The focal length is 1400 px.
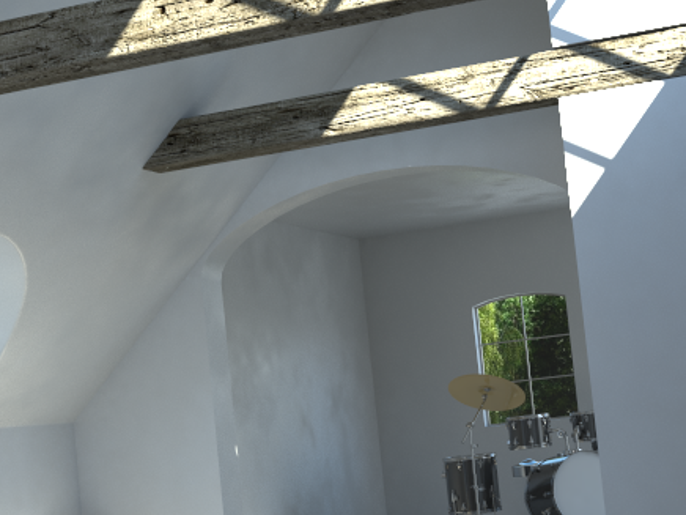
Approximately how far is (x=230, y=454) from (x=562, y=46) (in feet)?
11.9

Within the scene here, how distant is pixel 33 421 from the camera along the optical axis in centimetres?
889

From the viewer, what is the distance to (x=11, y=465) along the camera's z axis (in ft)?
28.5

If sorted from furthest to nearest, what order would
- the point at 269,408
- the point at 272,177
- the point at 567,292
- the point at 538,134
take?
the point at 567,292, the point at 269,408, the point at 272,177, the point at 538,134

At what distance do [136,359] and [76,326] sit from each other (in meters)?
0.79

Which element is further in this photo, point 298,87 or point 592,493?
point 592,493

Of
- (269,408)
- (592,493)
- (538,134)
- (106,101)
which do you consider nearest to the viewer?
(106,101)

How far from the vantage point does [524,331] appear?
13.6 meters

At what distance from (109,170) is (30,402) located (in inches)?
73.7

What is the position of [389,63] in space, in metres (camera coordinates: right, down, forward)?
(0.29, -1.18, 8.60)

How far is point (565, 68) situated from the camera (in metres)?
6.86

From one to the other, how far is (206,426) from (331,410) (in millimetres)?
4186

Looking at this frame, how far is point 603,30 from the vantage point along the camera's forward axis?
22.2 ft

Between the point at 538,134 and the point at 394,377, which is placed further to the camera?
the point at 394,377

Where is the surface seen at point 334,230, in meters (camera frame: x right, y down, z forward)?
(-0.07, -0.25, 13.41)

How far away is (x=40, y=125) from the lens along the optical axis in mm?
6848

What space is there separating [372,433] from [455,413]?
859mm

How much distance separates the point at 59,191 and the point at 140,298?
1587 mm

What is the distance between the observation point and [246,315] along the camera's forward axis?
11.7m

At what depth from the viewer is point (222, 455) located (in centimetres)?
894

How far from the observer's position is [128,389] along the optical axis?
9172mm

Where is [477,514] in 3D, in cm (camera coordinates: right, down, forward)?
(108, 206, 1111)

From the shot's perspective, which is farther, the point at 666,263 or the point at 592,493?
the point at 592,493
